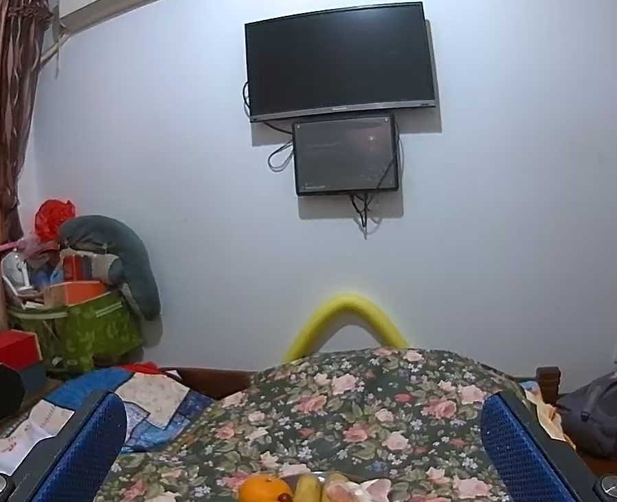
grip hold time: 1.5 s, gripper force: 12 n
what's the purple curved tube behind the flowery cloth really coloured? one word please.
yellow
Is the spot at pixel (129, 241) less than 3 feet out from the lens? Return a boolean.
false
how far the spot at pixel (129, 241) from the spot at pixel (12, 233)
2.4 feet
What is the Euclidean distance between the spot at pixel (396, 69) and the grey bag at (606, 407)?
4.8 feet
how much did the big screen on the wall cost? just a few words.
can't tell from a photo
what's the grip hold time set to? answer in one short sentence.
the grip hold time is 1.5 s.
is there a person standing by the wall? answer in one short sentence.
no, there's nobody standing by the wall.
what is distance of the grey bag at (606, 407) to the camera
3.8 feet
